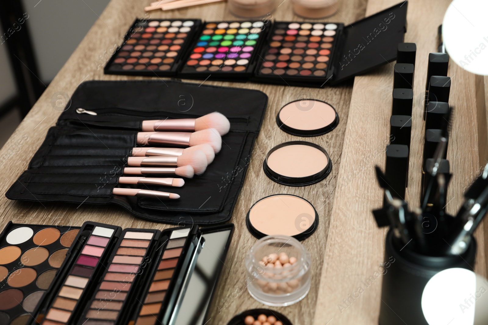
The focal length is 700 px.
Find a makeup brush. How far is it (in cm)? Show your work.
Position in the image: (189, 124)
Edges: (142, 126), (229, 122)
Span in pixels = √((229 − 142)² + (126 − 122)²) = 87 px
True span ≈ 8.1 cm
Distance = focal length × true span / span in pixels = 700 × 8.1 / 87 = 65.2 cm
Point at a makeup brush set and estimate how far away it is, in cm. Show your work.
Position in the image: (148, 150)
Edges: (12, 185), (256, 137)
Span in pixels = √((256 − 12)² + (185 − 137)²) = 249 px
True span ≈ 22.7 cm
Distance = focal length × true span / span in pixels = 700 × 22.7 / 249 = 63.8 cm
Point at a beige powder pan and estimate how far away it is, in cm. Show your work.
Position in the image: (282, 217)
Edges: (246, 217), (318, 217)
Span in pixels = 318 − 246 = 72 px
True span ≈ 6.0 cm
Distance = focal length × true span / span in pixels = 700 × 6.0 / 72 = 58.3 cm
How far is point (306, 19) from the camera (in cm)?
81.0
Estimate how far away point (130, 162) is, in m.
0.625
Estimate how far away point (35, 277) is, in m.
0.553
